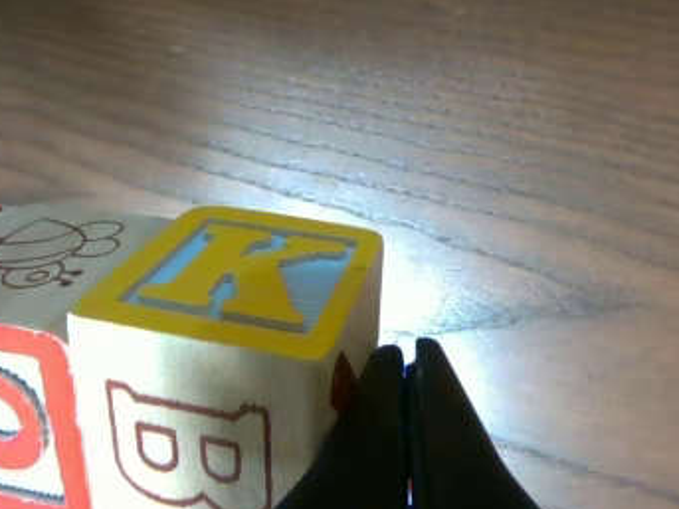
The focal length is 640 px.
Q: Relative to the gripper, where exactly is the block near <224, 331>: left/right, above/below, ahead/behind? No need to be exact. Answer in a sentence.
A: It needs 2 centimeters left, 2 centimeters up and 1 centimeter back.
